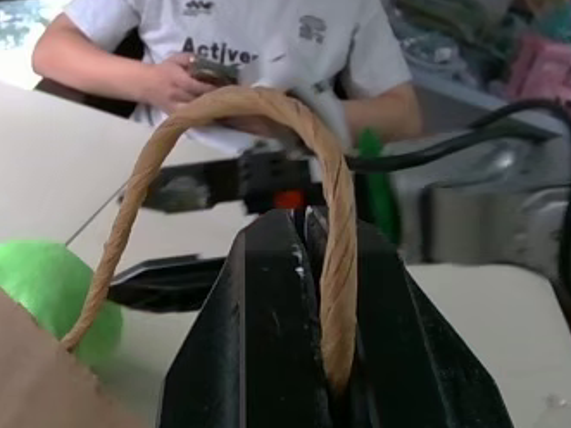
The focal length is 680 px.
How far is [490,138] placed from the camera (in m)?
0.318

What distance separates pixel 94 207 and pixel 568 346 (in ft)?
1.288

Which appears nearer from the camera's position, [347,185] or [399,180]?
[347,185]

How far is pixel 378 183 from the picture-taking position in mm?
318

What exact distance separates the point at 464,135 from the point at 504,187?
30mm

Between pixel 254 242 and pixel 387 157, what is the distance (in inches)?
9.37

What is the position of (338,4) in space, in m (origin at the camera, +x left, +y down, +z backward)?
(-0.084, -0.334, -1.081)

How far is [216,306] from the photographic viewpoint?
7.4cm

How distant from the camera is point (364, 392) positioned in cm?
6.1

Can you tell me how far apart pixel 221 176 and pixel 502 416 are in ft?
0.905

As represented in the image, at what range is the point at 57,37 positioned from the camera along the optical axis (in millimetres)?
1035

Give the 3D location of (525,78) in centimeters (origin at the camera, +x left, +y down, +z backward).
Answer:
(-53.8, -30.8, -157.1)

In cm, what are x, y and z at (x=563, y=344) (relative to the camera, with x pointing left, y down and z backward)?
(-22.0, 10.4, -56.4)

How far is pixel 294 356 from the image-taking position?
0.064 m

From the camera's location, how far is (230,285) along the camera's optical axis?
75mm

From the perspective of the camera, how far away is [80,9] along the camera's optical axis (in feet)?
3.479

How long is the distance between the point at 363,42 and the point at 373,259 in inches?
42.37

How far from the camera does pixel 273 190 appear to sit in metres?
0.329

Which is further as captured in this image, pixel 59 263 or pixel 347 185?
pixel 59 263
